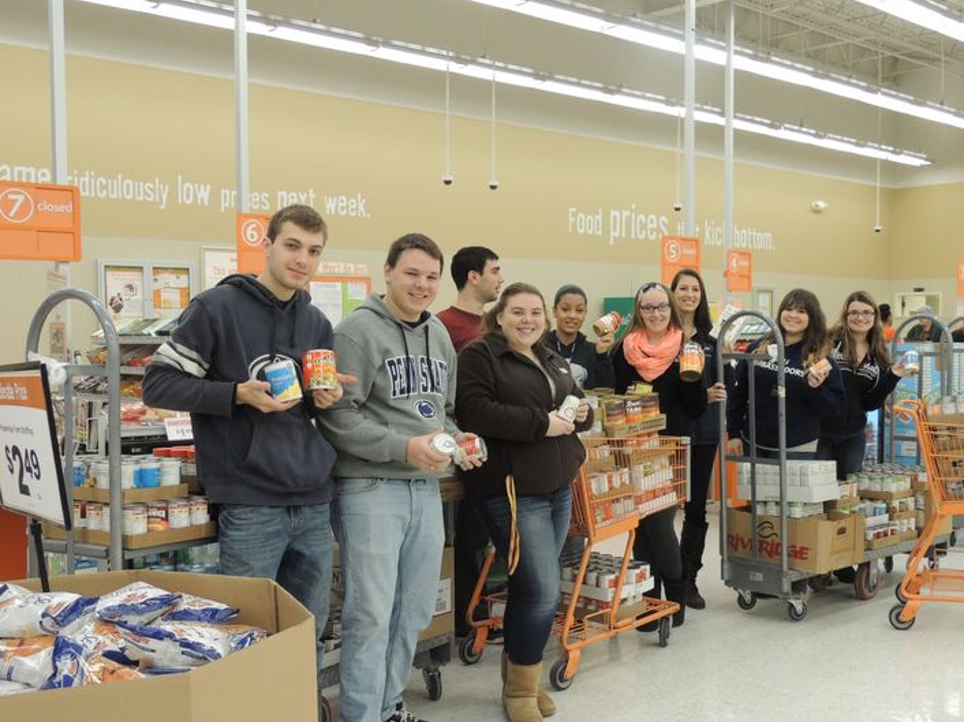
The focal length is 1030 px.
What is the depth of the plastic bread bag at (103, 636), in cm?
139.6
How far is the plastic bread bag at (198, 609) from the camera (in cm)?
158.5
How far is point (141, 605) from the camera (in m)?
1.529
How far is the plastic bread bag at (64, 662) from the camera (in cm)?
131.5
